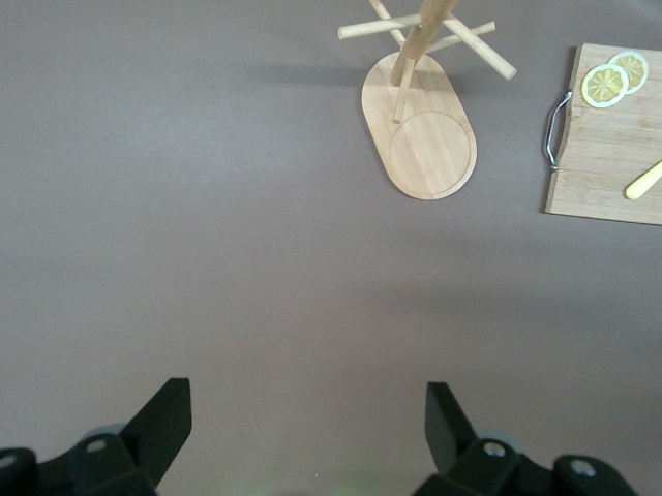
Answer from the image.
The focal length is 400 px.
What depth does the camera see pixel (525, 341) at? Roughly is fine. 649 millimeters
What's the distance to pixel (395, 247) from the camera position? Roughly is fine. 626 millimeters
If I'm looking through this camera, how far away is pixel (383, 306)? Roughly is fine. 642 millimeters
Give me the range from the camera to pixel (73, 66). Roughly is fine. 589 millimeters
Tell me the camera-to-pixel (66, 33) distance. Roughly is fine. 581 millimeters
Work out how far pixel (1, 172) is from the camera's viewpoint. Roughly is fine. 616 millimeters
